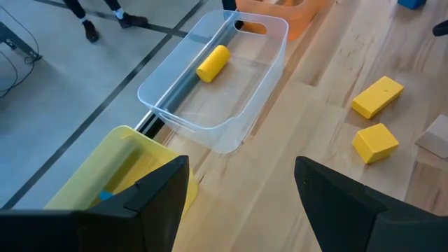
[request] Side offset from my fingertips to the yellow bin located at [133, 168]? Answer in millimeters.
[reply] left 144 millimeters
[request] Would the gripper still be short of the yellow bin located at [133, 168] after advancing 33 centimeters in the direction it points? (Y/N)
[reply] N
